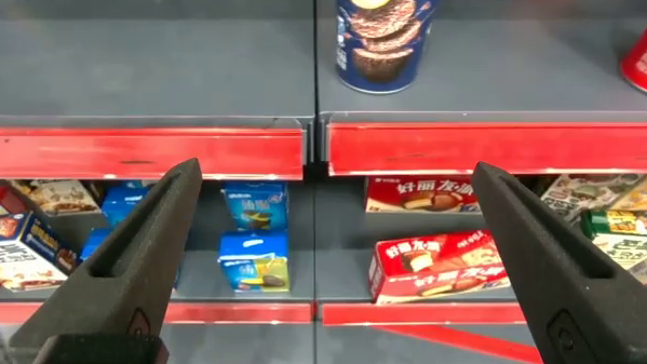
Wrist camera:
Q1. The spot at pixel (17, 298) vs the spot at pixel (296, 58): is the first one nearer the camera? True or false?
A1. false

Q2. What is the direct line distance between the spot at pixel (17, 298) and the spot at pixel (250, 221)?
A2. about 377mm

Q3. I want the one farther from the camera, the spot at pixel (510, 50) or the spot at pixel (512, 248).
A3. the spot at pixel (510, 50)

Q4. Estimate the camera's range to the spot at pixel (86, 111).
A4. about 264mm

